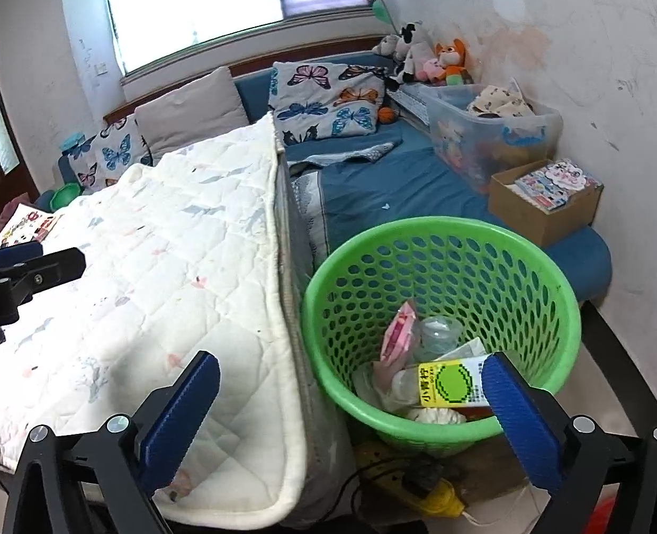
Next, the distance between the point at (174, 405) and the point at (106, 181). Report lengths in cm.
Best guess: 193.7 centimeters.

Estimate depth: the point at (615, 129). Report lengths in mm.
Roughly 509 millimeters.

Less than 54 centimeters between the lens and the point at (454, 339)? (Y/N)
Y

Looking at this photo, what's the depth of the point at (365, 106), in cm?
Depth: 144.8 centimeters.

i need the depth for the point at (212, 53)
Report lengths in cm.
I'd estimate 192.0 centimeters.

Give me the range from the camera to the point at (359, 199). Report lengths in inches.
Roughly 37.9 inches from the viewpoint.

